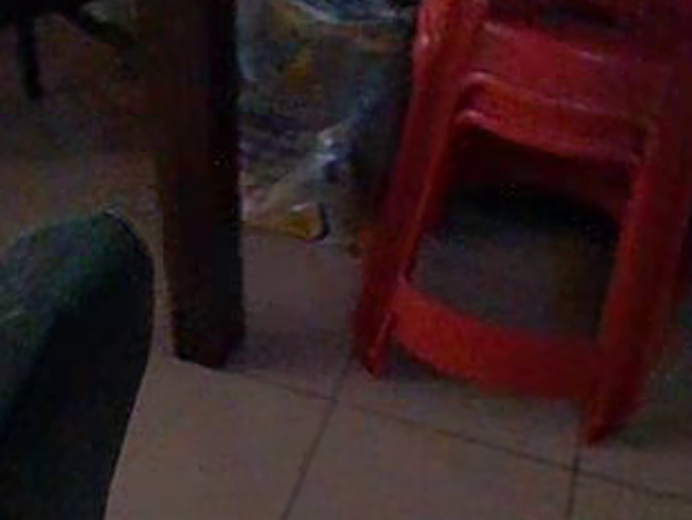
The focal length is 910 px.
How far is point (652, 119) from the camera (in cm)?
77.9
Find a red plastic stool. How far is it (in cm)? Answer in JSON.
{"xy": [572, 54], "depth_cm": 76.3}
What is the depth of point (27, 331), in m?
0.073
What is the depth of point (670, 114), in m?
0.780
